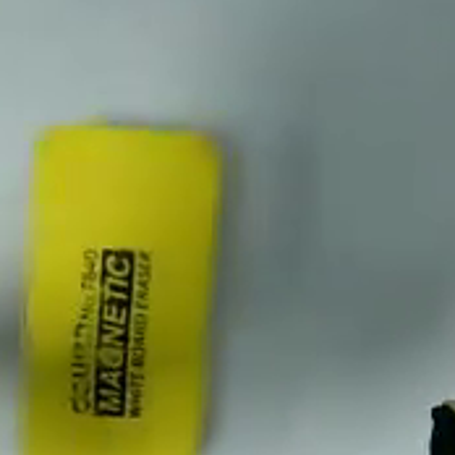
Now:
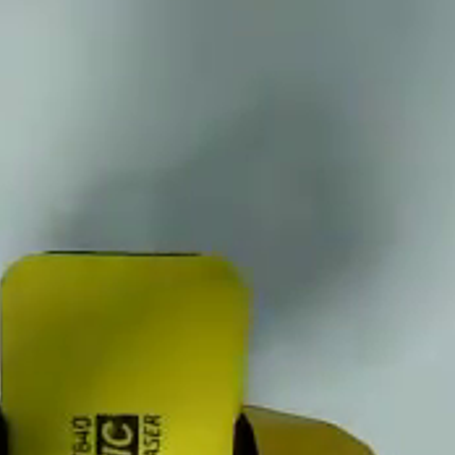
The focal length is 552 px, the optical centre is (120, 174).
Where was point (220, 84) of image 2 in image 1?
out of view
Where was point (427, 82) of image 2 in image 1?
out of view
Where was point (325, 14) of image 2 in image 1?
out of view
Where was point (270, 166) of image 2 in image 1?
out of view
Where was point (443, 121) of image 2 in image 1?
out of view
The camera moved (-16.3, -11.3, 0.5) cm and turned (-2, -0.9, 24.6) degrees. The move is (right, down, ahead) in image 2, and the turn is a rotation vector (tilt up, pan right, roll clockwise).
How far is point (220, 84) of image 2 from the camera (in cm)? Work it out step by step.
Match in image 1: out of view, so can't triangulate
Depth by eye ≈ 16.3 cm
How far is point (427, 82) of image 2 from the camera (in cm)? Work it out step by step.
Match in image 1: out of view, so can't triangulate
Depth by eye ≈ 16.7 cm
